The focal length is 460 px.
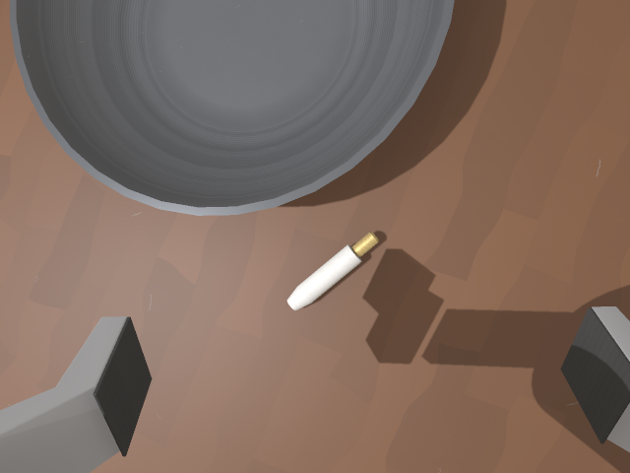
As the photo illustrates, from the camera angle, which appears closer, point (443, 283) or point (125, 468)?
point (443, 283)

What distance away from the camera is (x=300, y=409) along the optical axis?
0.20 meters

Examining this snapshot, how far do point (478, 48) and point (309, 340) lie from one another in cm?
13.9

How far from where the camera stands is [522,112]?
18.2cm

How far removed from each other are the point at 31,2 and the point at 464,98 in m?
0.18

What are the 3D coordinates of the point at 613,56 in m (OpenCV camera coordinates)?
(0.116, -0.070, 0.176)

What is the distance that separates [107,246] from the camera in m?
0.21

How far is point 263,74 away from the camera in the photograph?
0.647 ft

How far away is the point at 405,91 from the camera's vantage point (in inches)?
6.20

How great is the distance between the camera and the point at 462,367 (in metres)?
0.18

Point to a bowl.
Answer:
(223, 91)

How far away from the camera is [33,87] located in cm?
18.0

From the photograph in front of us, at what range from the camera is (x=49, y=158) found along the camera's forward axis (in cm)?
22.0

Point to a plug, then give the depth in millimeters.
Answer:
(331, 272), 186 millimeters

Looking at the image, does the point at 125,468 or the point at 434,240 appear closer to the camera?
the point at 434,240

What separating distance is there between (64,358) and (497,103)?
22.2cm

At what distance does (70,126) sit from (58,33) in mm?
43

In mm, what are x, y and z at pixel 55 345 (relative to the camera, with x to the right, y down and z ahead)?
(-121, 51, 218)

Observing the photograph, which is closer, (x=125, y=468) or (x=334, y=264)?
(x=334, y=264)
